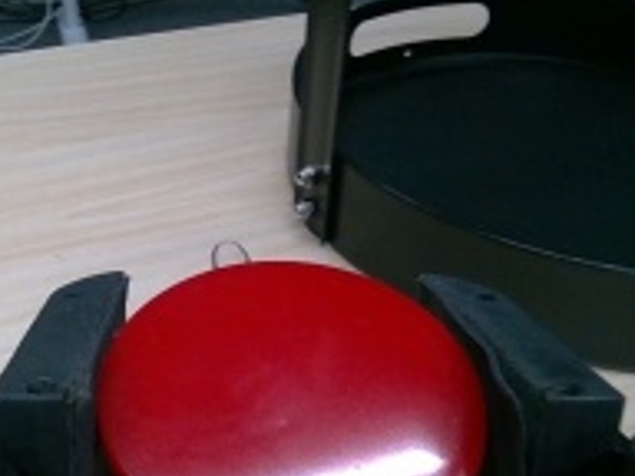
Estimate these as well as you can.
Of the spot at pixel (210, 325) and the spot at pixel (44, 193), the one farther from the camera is the spot at pixel (44, 193).
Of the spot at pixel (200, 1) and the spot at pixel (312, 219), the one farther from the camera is the spot at pixel (200, 1).
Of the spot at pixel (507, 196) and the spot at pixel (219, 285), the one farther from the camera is the spot at pixel (507, 196).
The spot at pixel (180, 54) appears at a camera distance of 426 mm.
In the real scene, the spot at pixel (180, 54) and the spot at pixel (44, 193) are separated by 155 mm, point to point.
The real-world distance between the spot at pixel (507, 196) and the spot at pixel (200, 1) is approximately 1946 mm.
